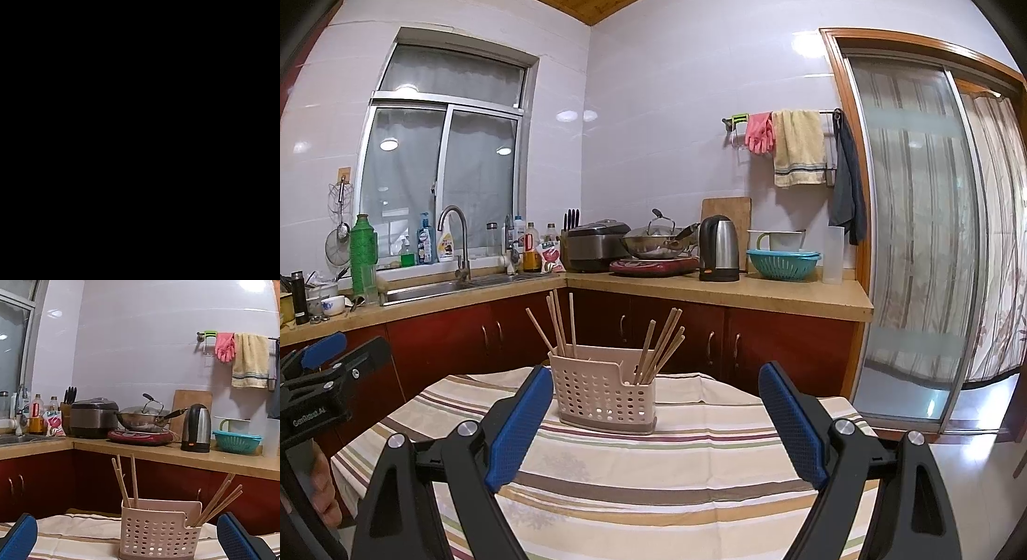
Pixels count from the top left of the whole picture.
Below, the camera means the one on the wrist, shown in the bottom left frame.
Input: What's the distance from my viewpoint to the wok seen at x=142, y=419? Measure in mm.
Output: The depth is 1201 mm.
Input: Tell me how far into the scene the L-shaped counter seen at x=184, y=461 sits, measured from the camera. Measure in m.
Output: Around 0.879 m.
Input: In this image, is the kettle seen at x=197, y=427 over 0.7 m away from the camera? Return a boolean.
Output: true
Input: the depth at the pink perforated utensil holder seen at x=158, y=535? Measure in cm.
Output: Maybe 42.8 cm.
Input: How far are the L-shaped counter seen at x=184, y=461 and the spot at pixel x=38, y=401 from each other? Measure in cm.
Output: Just about 103.2 cm.
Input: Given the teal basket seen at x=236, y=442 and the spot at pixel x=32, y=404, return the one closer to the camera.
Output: The teal basket seen at x=236, y=442, it seems.
